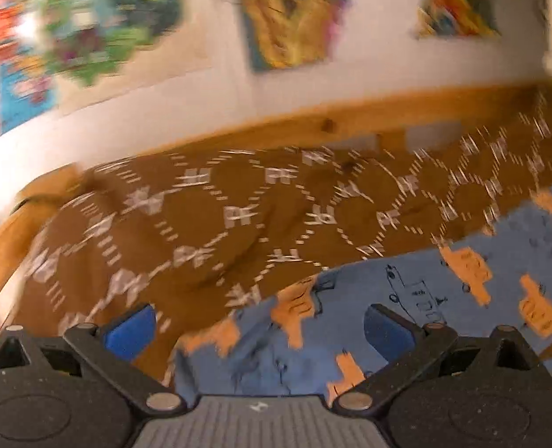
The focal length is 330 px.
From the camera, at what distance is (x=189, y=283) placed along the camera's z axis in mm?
268

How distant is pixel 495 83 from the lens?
47.8cm

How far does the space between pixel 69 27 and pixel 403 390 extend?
1.940 feet

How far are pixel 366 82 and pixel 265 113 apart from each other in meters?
0.183

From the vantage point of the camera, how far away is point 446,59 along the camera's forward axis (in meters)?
0.505

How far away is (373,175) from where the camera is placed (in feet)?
1.466

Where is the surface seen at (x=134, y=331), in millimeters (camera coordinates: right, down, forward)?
(-52, 40, 108)

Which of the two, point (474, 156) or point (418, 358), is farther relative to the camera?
point (474, 156)

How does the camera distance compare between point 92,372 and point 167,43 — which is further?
point 167,43

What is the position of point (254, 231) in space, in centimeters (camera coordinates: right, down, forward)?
(-2.2, 0.8, 33.7)

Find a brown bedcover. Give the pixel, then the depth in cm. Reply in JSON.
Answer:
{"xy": [212, 221], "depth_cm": 33.2}

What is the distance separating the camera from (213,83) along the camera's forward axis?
471 millimetres

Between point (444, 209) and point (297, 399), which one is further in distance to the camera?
point (444, 209)

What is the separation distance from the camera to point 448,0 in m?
0.451

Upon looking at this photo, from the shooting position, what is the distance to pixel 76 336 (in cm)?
7.8

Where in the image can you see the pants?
(411, 318)

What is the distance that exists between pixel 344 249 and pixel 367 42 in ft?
1.196

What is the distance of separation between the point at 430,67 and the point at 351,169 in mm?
289

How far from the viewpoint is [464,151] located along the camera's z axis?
47.3 cm
